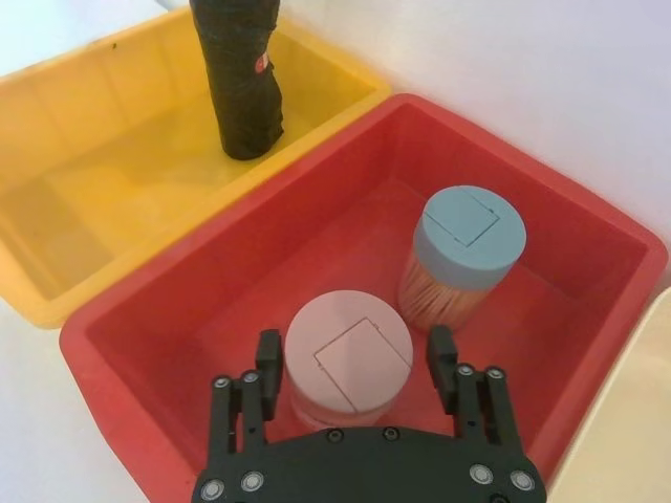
Comparing how far the red bin at [137, 335] and the pink-lidded jar at [346, 351] are from the camera, the farther is the red bin.
The scene depth at pixel [112, 61] is 287 millimetres.
As far as I can tell, pixel [185, 224] is 200 millimetres from the camera.
